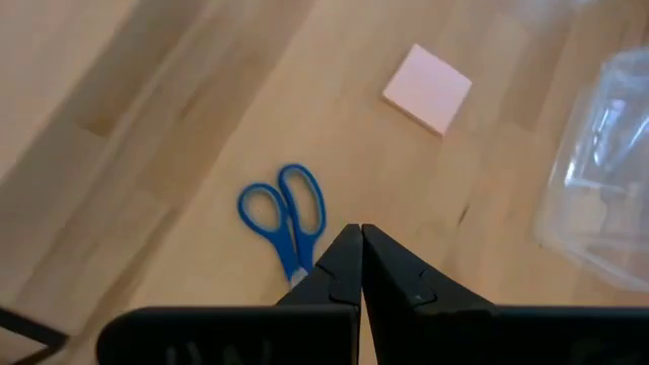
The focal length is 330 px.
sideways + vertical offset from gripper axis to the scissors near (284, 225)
Left by 4.9cm / down by 7.7cm
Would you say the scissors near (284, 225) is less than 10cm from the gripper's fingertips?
No
